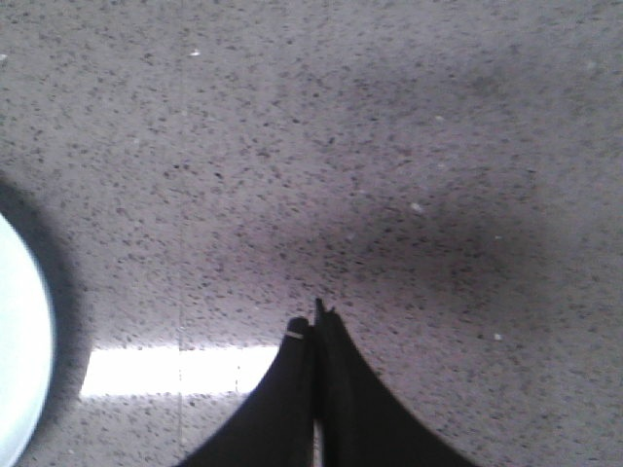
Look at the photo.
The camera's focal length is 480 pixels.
Question: What distance is pixel 438,266 from the camera at?
[A] 160 millimetres
[B] 251 millimetres
Answer: [B] 251 millimetres

Question: I need to know if pixel 414,61 is closer than 400 millimetres to the camera.
[A] Yes
[B] No
Answer: [A] Yes

Question: What distance is pixel 183,252 from the camera at?
[A] 119 millimetres
[B] 250 millimetres
Answer: [B] 250 millimetres

